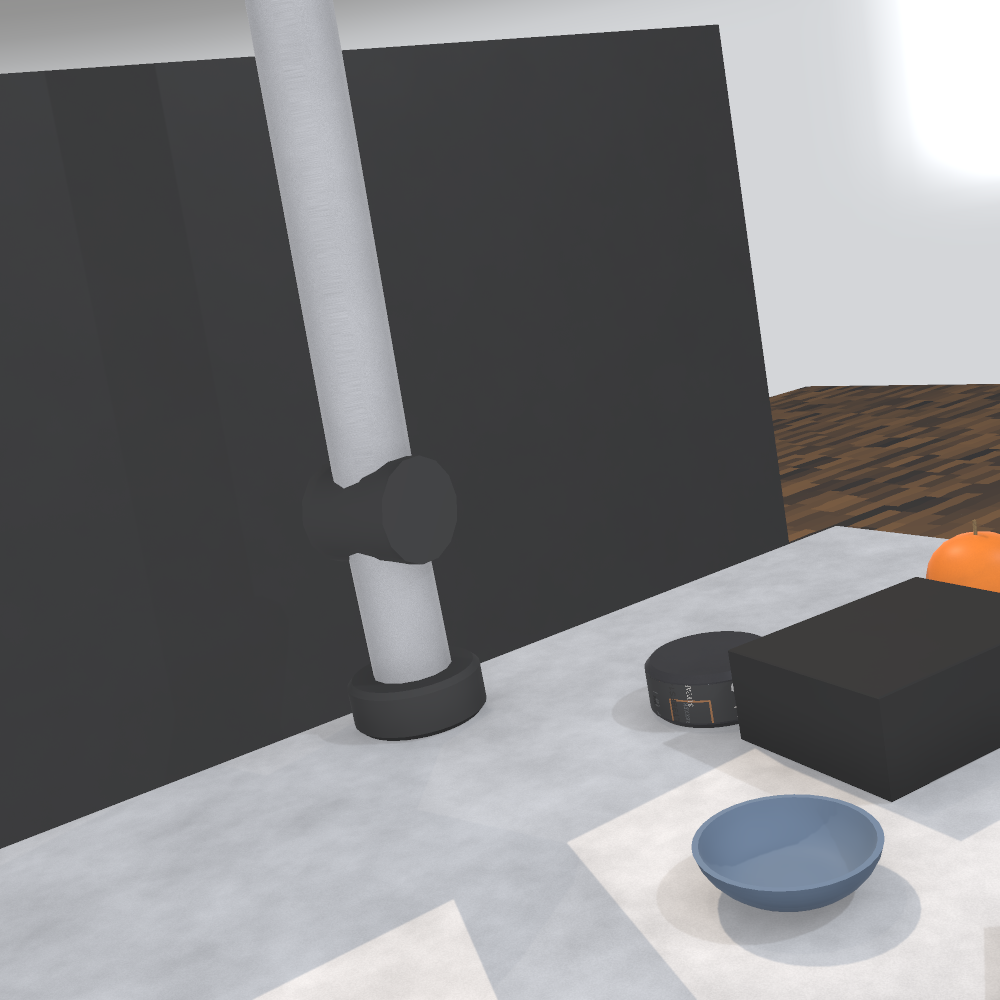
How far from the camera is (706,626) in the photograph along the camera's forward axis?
35.37 inches

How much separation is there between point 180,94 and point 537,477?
0.421 meters

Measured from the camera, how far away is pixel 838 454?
4782 mm

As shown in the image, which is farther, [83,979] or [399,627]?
[399,627]

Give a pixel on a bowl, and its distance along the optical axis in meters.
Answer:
(789, 851), 0.553 meters

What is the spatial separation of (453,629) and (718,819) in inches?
17.84

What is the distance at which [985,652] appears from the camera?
24.02 inches

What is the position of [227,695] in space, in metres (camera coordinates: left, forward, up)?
(0.208, 0.884, -0.149)

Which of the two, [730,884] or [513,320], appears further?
[513,320]

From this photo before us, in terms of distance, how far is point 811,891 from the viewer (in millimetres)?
486

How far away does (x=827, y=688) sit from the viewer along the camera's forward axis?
60.9 centimetres

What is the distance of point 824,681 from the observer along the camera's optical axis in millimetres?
610

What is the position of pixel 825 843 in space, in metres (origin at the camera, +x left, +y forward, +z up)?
(-0.154, 0.549, -0.163)

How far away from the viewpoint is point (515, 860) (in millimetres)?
600

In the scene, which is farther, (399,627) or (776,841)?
(399,627)

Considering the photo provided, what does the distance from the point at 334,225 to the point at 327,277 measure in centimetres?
3.3

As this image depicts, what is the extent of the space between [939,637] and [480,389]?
0.462 meters

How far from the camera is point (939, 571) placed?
0.782 m
